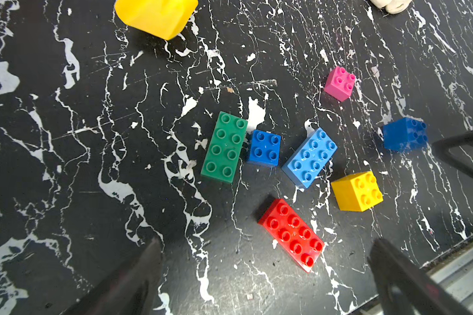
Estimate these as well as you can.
- In a copy of this image mirrored left-to-right, is the pink brick at x=339, y=82 to the right or left of the dark blue brick at x=264, y=147?
A) right
B) left
- B
- If a push sent the dark blue brick at x=264, y=147 sliding away from the yellow brick at x=357, y=190, which direction would it head from the camera's viewpoint, right or left?
A) right
B) left
- B
- Would the yellow brick at x=357, y=190 be on the right or left hand side of a person looking over the camera's shoulder?
A) right
B) left
- A
- If the wrist turned the camera toward the light blue brick at x=309, y=157, would it be turning left or right?
A) right
B) left
- A
